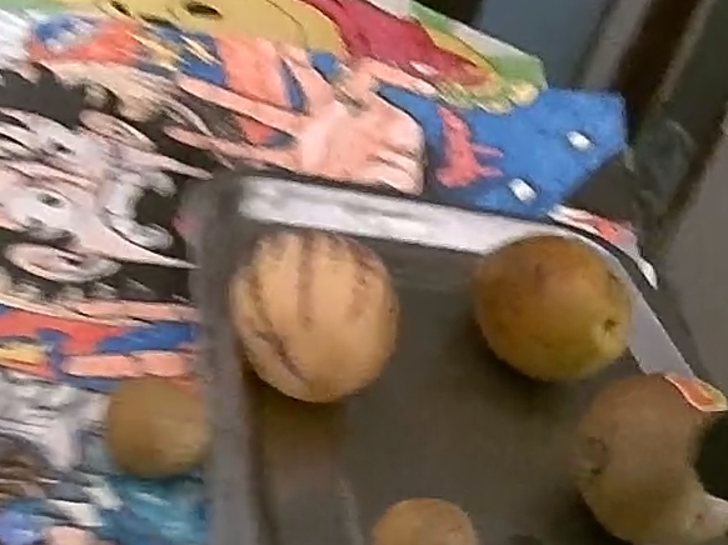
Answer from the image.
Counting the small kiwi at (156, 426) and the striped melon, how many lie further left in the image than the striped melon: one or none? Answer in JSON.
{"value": "one"}
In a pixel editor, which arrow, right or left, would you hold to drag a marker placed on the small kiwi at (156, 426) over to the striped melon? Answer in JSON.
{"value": "right"}
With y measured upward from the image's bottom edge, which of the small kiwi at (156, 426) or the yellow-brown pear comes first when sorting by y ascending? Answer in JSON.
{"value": "the small kiwi"}
